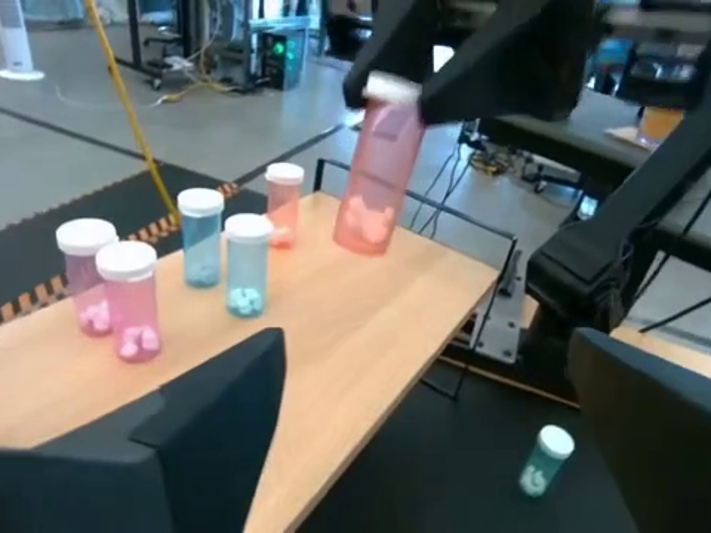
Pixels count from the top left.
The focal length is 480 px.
From the camera's point of view, which is nearer: the pink bottle at (378, 169) or the spot at (606, 252)? the pink bottle at (378, 169)
Could you estimate how far the spot at (154, 99) is from the camera? Report lengths in cm. roughly 365.3 centimetres
Find which of the spot at (501, 329) and the spot at (209, 277) lies farther from the camera. the spot at (501, 329)
Find out if the spot at (9, 361) is farther than 35 centimetres from the camera no
